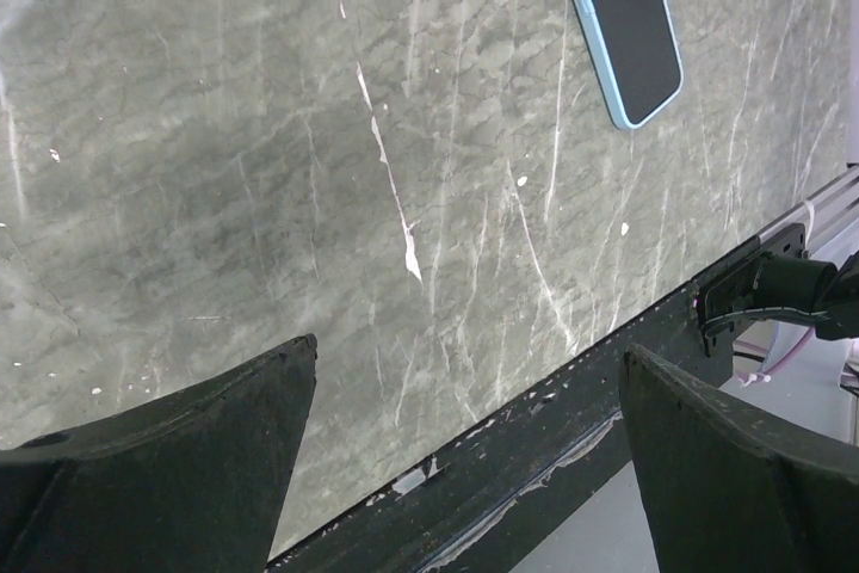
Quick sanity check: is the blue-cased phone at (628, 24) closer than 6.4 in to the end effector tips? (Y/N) N.
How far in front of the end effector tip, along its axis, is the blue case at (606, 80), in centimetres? 23.5 cm.
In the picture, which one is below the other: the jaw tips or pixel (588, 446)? In the picture, pixel (588, 446) is below the jaw tips.
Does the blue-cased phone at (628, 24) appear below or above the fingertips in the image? The blue-cased phone at (628, 24) appears above the fingertips in the image.
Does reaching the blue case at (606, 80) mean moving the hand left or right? Should be right.
